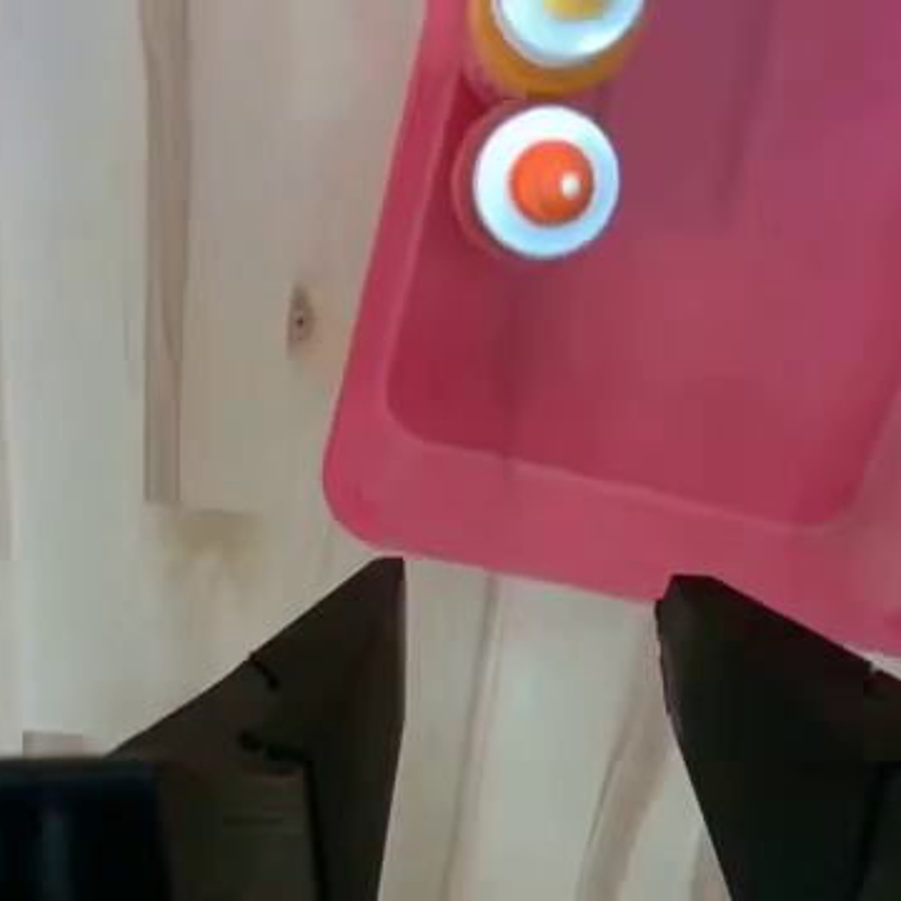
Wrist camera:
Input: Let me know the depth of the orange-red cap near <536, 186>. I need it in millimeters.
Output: 146 mm
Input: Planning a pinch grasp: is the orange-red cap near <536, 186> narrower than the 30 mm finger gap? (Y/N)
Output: Y
